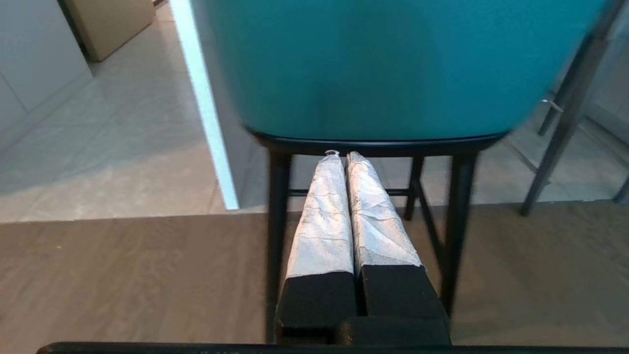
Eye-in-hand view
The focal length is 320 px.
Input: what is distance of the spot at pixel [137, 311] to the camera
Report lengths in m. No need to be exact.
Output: 0.78 meters
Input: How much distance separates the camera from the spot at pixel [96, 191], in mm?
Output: 1107 millimeters
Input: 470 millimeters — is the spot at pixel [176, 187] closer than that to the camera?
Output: no
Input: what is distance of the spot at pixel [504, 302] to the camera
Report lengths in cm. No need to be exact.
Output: 79 centimeters
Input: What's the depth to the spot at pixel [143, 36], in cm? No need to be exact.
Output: 242 centimeters
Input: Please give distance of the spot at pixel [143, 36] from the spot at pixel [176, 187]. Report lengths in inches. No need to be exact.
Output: 75 inches
